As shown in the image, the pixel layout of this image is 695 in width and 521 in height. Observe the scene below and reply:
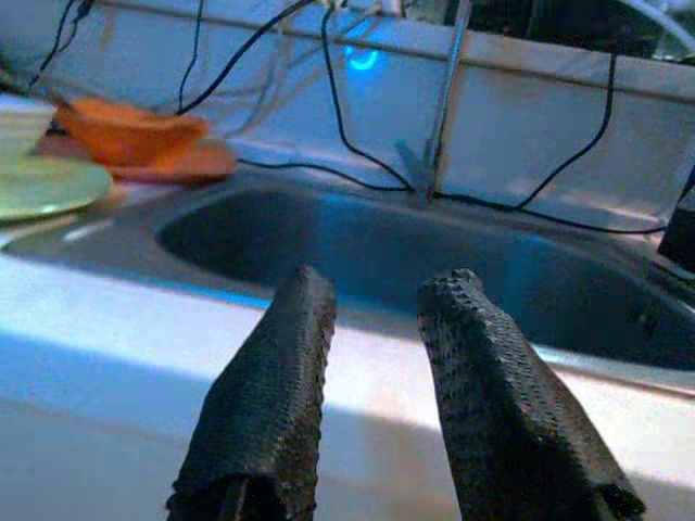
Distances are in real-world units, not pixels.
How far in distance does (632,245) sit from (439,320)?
579 mm

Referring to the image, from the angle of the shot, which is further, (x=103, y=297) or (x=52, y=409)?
(x=103, y=297)

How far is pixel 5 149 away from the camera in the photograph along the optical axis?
1.108 feet

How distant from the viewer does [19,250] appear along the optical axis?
258 mm

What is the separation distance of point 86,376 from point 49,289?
6.9 cm

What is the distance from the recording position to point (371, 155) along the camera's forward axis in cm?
65.4

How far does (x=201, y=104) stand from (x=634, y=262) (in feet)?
2.044

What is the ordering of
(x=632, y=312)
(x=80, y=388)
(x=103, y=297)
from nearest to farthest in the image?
(x=80, y=388) → (x=103, y=297) → (x=632, y=312)

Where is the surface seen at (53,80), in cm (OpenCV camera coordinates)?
(-46.4, -27.5, 68.2)

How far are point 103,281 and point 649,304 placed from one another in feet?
1.506

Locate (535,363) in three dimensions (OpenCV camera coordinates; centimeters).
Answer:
(3.0, 1.7, 6.9)

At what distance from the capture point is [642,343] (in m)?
0.400

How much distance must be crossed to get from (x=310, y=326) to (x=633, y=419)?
20.3cm

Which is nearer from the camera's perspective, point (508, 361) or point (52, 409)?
point (508, 361)

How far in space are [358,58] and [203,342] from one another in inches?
20.56

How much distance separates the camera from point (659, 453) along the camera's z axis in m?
0.187

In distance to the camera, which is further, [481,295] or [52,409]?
[52,409]

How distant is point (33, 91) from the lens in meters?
0.686

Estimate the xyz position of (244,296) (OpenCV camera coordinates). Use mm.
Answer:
(-59, 24, 248)

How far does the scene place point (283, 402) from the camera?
0.062m

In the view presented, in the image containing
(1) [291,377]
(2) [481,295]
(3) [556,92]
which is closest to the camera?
(1) [291,377]

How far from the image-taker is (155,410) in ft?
0.625

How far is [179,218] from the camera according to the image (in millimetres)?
394
